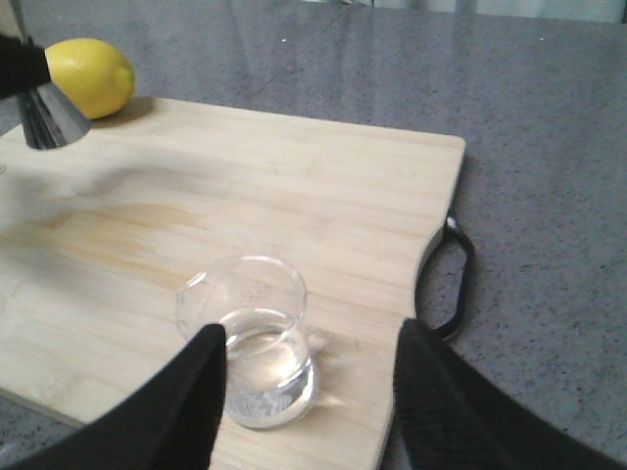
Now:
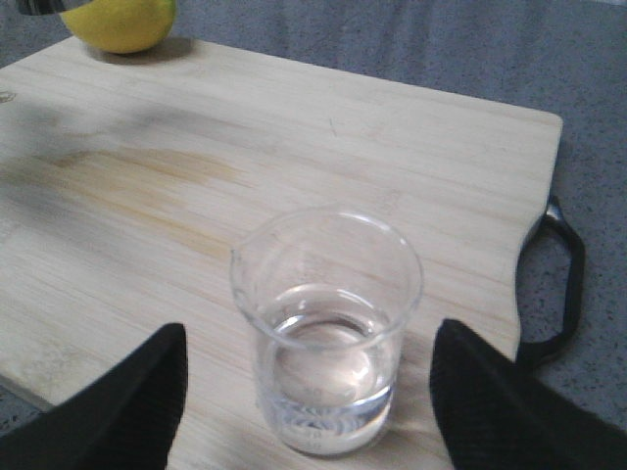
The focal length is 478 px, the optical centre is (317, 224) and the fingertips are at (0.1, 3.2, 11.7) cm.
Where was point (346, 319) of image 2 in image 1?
[274, 328]
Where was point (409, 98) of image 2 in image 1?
[339, 135]
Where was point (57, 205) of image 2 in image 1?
[51, 261]
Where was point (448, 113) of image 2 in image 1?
[370, 146]
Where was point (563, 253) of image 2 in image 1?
[462, 255]
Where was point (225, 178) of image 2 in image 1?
[187, 223]
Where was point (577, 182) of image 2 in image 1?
[480, 193]
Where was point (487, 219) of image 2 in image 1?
[397, 236]
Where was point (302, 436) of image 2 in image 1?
[248, 415]
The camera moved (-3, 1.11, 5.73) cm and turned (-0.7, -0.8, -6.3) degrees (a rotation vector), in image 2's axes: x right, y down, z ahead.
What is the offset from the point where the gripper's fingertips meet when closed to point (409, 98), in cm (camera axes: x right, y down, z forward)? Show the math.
In image 1: (339, 135)
Lens distortion: small
With the camera's turn undone = (339, 135) rotated by (0.7, 0.8, 6.3) degrees = (356, 132)
Shift in x = 356 - 409 = -53 px
Pixels from centre = 356 - 317 = 39 px
Depth = (focal length × move right - pixels from centre × move ahead) / shift = (478 × (-3) - 39 × 5.73) / (-53) = (-1434 - 223.47) / (-53) = -1657.47 / (-53) = 31.3 cm
Right of the camera = (x - centre x) × depth / focal length = (409 - 317) × 31.3 / 478 = 6.0 cm
Down from the camera = (y - centre y) × depth / focal length = (98 - 224) × 31.3 / 478 = -8.3 cm
From the fingertips = (right, down, depth) - fingertips = (6.0, -8.3, 31.3) - (0.1, 3.2, 11.7) = (5.9, -11.5, 19.6) cm
If I closed now, would that point be between the fingertips? no
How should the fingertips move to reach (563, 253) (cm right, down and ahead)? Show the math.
In image 1: (462, 255)
Lens distortion: small
With the camera's turn undone = (462, 255) rotated by (0.7, 0.8, 6.3) degrees = (465, 265)
Shift in x = 465 - 563 = -98 px
Pixels from centre = 465 - 317 = 148 px
Depth = (focal length × move right - pixels from centre × move ahead) / shift = (478 × (-3) - 148 × 5.73) / (-98) = (-1434 - 848.04) / (-98) = -2282.04 / (-98) = 23.3 cm
Right of the camera = (x - centre x) × depth / focal length = (563 - 317) × 23.3 / 478 = 12.0 cm
Down from the camera = (y - centre y) × depth / focal length = (253 - 224) × 23.3 / 478 = 1.4 cm
From the fingertips = (right, down, depth) - fingertips = (12.0, 1.4, 23.3) - (0.1, 3.2, 11.7) = (11.9, -1.8, 11.6) cm
If I closed now, would that point be between the fingertips? no
